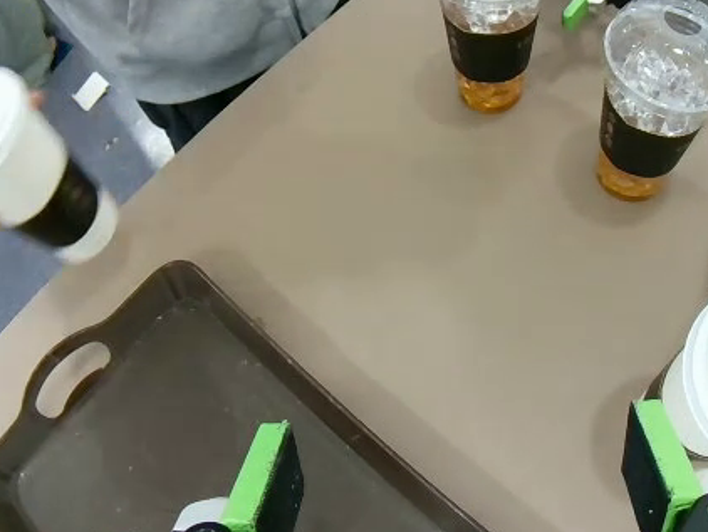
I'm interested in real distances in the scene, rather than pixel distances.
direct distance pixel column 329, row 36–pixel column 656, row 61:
0.347 meters
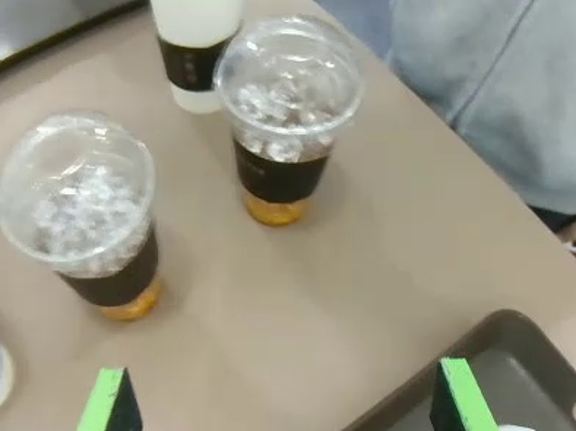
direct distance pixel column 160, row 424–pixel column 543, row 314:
0.317 meters
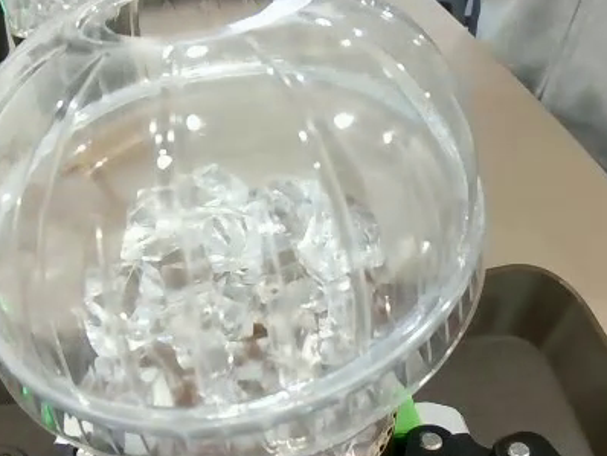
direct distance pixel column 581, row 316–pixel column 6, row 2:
0.333 meters
